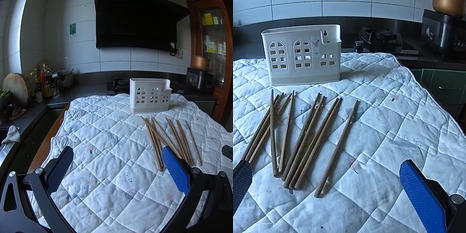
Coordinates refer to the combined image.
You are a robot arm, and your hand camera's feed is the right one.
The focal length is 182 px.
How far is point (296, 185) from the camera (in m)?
0.223
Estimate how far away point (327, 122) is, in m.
0.332
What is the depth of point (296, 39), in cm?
40.4
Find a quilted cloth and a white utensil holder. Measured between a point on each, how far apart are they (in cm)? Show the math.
Quilted cloth: at (384, 117), depth ~ 34.7 cm
White utensil holder: at (302, 56), depth ~ 43.2 cm
Offset across the image ~ 22.6 cm
Depth offset = 43.2 - 34.7 = 8.5 cm
Straight-line distance = sqrt(offset across the image**2 + depth offset**2) = sqrt(22.6**2 + 8.5**2) = 24.1 cm
